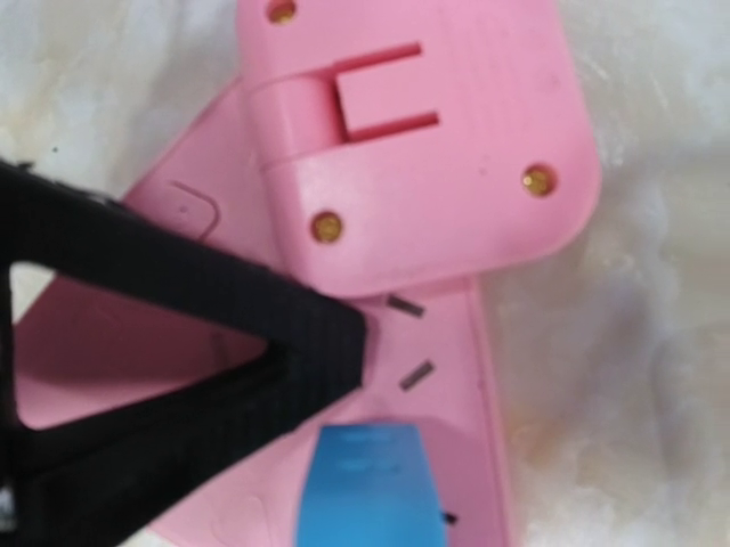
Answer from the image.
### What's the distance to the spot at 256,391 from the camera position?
That's 9.3 centimetres.

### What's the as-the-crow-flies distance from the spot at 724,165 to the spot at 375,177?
That's roughly 8.4 centimetres.

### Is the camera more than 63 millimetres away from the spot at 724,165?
Yes.

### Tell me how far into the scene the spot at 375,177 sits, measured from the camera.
Roughly 9.3 centimetres from the viewpoint.

